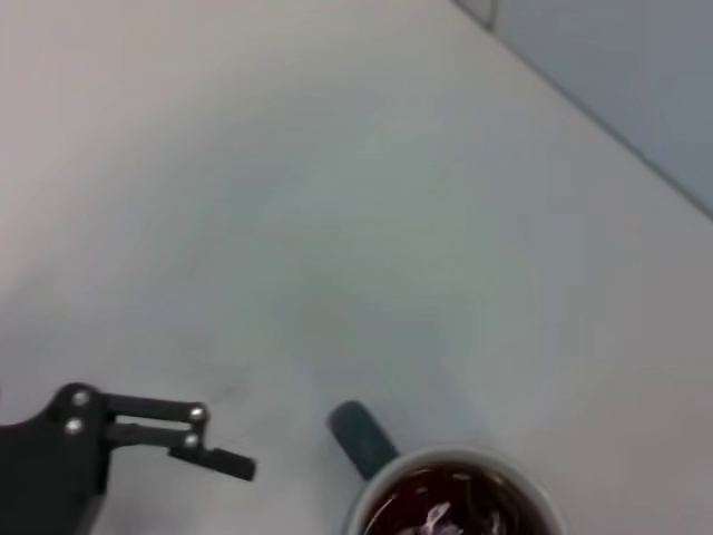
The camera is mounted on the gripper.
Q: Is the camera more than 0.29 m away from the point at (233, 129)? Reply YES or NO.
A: YES.
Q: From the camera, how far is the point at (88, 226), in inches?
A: Approx. 15.4 in.
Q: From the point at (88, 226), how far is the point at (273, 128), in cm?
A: Approx. 12.3 cm.
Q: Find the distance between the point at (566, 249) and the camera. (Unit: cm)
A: Approx. 37.3 cm.
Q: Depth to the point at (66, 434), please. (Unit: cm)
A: Approx. 22.0 cm.
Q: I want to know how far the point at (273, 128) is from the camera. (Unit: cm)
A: Approx. 41.6 cm.
